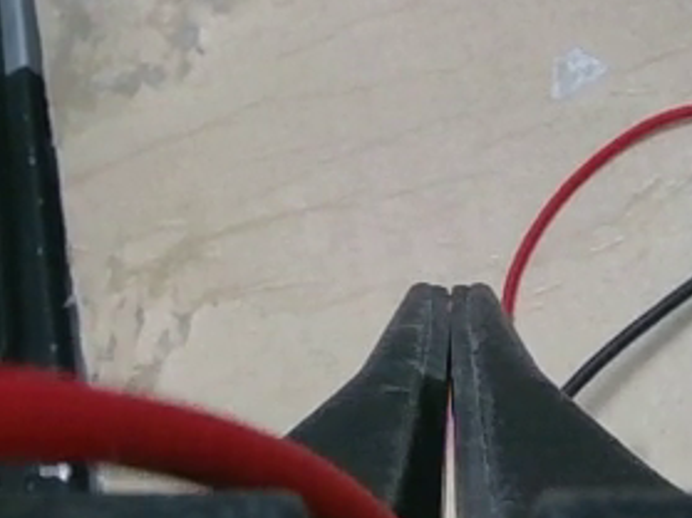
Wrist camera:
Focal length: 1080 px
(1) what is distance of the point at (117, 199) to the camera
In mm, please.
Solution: 381 millimetres
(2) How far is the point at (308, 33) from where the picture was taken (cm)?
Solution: 36.8 centimetres
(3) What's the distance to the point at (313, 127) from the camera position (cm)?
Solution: 34.9 centimetres
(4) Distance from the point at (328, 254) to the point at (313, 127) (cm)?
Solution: 4.7 centimetres
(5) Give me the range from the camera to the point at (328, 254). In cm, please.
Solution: 32.7 centimetres
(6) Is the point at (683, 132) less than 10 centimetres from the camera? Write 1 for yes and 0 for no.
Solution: 0
